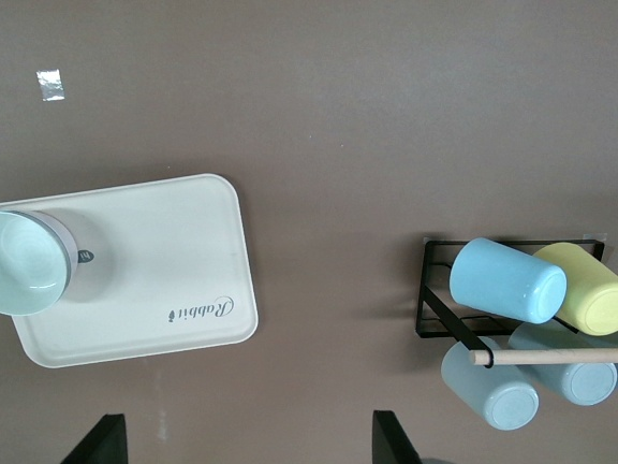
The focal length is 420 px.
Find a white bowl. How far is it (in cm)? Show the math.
Position in the image: (13, 257)
Opposite edges: (14, 212), (14, 315)
Span in the image = 315 - 212 = 103 px
Real span ~ 11.6 cm
Distance from the camera = focal length * real span / span in the image = 420 * 11.6 / 103 = 47.3 cm
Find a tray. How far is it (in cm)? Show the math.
Position in the image: (163, 285)
Opposite edges: (111, 188), (135, 356)
Span in the image = sqrt((135 - 111)**2 + (356 - 188)**2) = 170 px
Real span ~ 22.1 cm
Distance from the camera = focal length * real span / span in the image = 420 * 22.1 / 170 = 54.6 cm
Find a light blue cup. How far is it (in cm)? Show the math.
Position in the image: (500, 279)
Opposite edges: (497, 314), (518, 251)
Span in the image = sqrt((518 - 497)**2 + (314 - 251)**2) = 66 px
Real span ~ 6.5 cm
Distance from the camera = focal length * real span / span in the image = 420 * 6.5 / 66 = 41.4 cm
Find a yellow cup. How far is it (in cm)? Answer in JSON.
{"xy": [590, 305], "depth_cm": 38.7}
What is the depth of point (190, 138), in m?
0.470
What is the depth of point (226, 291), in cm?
52.8
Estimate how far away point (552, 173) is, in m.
0.501
